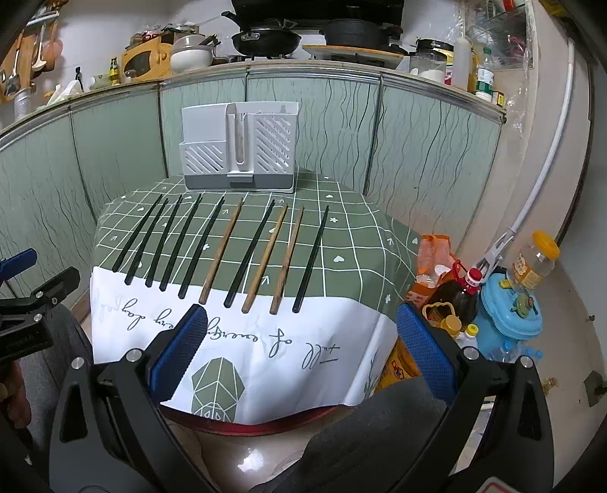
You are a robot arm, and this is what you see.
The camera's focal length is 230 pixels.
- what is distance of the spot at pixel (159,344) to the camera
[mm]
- 71 millimetres
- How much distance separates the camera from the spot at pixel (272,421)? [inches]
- 9.6 inches
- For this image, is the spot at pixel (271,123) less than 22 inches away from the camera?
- Yes
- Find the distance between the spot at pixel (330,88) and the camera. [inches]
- 24.0 inches
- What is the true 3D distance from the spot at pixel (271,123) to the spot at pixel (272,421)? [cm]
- 48.0 centimetres
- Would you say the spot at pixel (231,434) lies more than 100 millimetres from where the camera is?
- Yes
